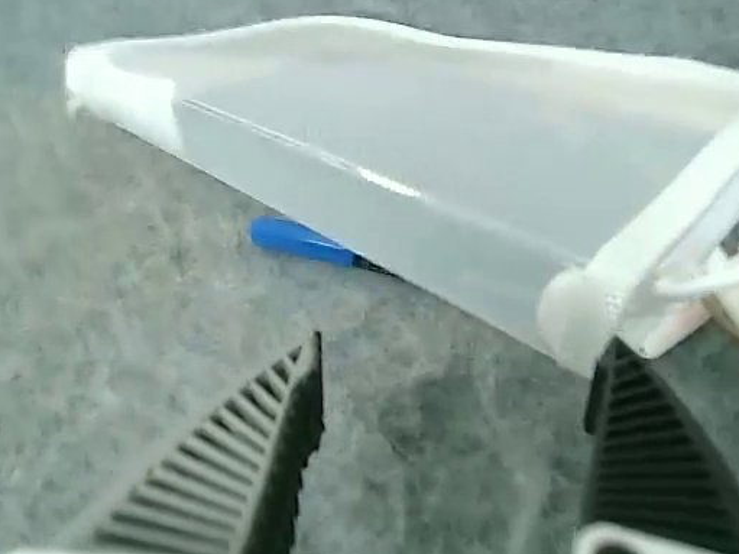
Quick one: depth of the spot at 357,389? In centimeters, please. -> 22.2 centimeters.
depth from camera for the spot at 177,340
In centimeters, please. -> 24.1 centimeters.
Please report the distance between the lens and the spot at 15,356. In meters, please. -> 0.243 meters.
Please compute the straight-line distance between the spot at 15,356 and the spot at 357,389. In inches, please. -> 5.0 inches.
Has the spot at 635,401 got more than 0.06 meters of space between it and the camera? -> Yes.
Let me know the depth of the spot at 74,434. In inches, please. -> 8.9 inches.
